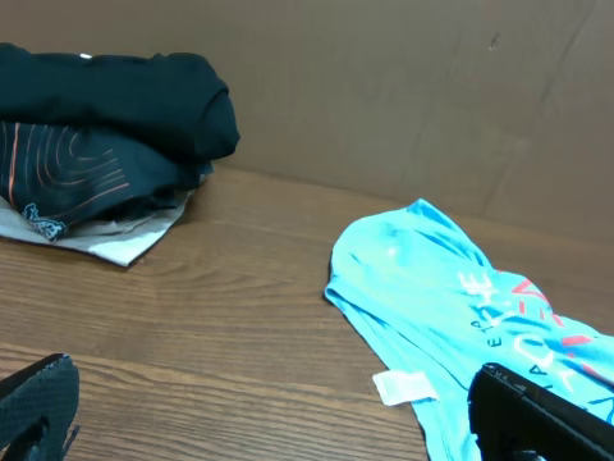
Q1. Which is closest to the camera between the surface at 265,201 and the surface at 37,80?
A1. surface at 37,80

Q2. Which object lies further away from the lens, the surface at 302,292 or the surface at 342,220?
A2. surface at 342,220

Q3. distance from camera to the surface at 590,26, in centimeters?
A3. 54.0

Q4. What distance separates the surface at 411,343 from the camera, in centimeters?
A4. 37.3

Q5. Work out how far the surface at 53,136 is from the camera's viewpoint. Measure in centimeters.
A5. 33.0

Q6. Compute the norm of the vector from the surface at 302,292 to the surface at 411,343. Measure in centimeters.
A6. 10.8

